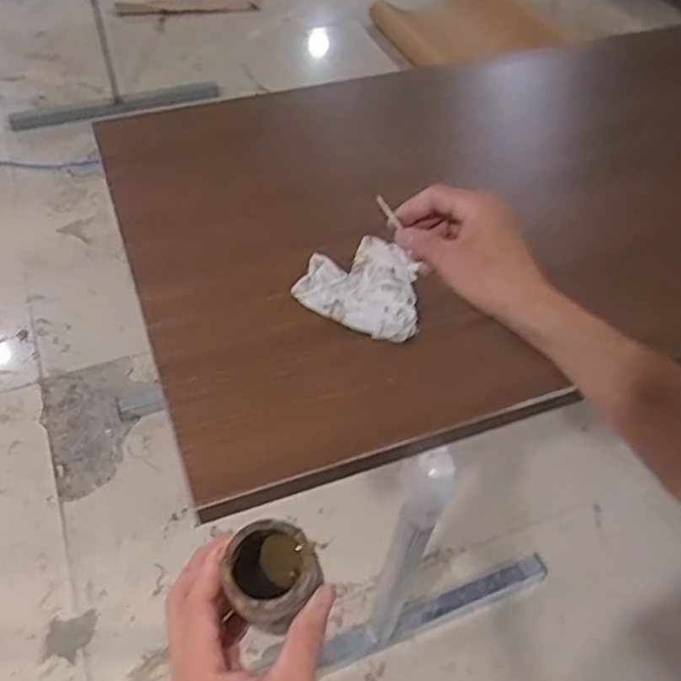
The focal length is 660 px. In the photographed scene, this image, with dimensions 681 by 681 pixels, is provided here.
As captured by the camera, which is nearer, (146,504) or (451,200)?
(451,200)

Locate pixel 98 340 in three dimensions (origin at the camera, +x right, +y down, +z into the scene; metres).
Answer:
(-0.679, -0.002, 1.824)

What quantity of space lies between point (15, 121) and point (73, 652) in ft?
6.085

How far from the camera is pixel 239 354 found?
80.1cm

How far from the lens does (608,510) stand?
166.6 cm

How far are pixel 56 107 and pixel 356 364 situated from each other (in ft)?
6.810

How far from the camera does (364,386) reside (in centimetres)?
83.7

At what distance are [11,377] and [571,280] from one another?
1444 mm

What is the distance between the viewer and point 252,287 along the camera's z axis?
2.876ft

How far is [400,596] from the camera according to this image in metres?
1.491

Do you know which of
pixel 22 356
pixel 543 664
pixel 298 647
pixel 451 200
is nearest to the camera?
pixel 298 647

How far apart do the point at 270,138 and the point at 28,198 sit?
49.85 inches

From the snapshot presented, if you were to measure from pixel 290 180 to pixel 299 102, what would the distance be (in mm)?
150

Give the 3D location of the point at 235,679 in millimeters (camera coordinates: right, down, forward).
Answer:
(-58, 187, 359)

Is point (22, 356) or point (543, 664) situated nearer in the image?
point (543, 664)

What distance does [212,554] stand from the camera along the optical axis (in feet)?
1.300

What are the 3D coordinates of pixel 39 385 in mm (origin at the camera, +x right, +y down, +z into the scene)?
(-813, 121, 1748)

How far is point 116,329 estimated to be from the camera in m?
1.839

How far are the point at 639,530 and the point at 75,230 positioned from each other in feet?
6.038

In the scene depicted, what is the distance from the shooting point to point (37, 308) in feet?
6.275

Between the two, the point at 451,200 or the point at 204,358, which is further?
the point at 204,358

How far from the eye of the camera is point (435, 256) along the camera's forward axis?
512 mm

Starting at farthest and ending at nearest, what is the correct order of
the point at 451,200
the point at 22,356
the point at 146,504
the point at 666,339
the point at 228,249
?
the point at 22,356 > the point at 146,504 > the point at 666,339 > the point at 228,249 > the point at 451,200
